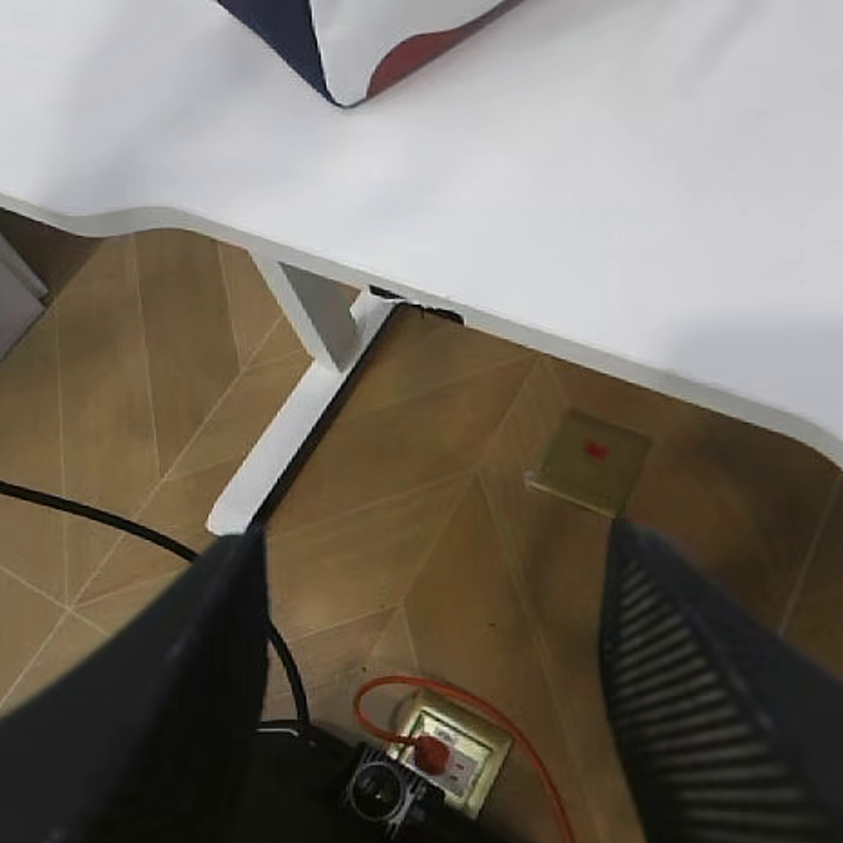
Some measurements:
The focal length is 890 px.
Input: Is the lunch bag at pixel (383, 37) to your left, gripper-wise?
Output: Yes.
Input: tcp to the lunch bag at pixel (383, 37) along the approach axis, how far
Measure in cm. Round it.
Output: Approx. 36 cm.
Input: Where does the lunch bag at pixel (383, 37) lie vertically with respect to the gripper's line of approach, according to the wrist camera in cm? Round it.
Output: 6 cm up.
